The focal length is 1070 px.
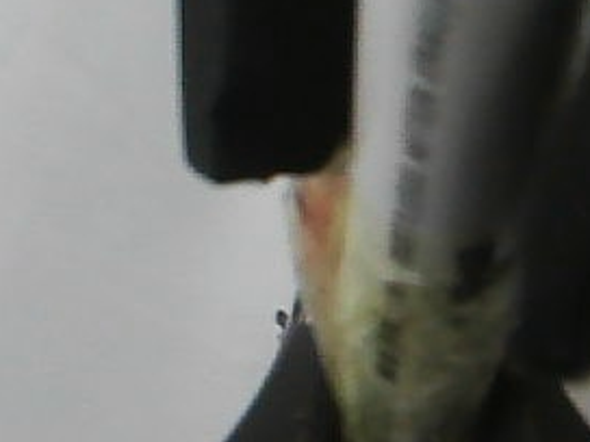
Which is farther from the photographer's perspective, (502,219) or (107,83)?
(107,83)

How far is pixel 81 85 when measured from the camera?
0.266 m

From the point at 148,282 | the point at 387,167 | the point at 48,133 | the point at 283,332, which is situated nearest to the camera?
the point at 387,167

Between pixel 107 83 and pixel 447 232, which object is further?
pixel 107 83

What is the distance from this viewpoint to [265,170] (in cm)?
8.1

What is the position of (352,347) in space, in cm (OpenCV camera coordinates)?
(0.5, 1.1, 9.3)

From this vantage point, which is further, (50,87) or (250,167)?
(50,87)

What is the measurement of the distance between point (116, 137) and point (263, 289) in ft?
0.219

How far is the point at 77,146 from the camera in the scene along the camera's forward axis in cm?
26.6

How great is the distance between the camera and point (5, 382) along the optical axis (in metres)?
0.252

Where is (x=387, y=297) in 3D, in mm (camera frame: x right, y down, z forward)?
(7, 6, 85)

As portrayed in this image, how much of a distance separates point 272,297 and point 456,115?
0.823ft

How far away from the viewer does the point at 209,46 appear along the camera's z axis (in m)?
0.075

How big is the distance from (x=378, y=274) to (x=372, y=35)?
24 mm

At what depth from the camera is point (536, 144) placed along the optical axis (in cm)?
7.0

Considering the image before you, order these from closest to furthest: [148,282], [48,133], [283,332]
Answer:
[48,133]
[148,282]
[283,332]

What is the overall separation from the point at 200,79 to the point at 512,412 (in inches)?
1.61

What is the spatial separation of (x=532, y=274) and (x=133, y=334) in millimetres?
221

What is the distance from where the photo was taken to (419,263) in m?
0.080

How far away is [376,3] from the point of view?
0.063m

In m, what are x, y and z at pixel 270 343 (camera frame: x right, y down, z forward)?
(-0.007, 0.035, 0.315)

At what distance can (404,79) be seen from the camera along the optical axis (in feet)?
0.218
